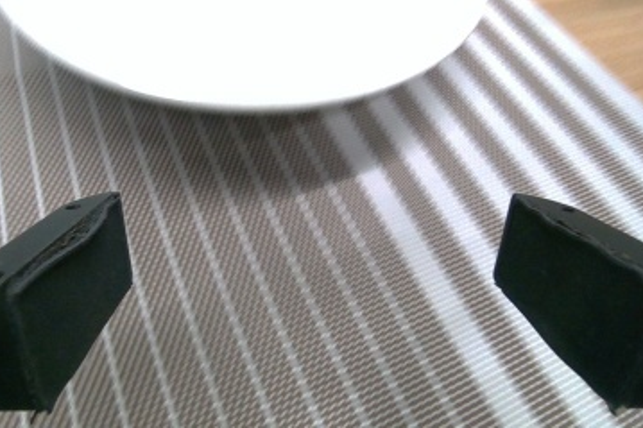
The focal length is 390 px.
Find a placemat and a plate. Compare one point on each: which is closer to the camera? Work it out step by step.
Placemat: pixel (283, 292), depth ≈ 13.1 cm
Plate: pixel (249, 43), depth ≈ 17.9 cm
Depths: 13.1 < 17.9
Closer to the camera: placemat
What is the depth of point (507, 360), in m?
0.125
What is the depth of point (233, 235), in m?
0.139
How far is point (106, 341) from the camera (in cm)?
12.0
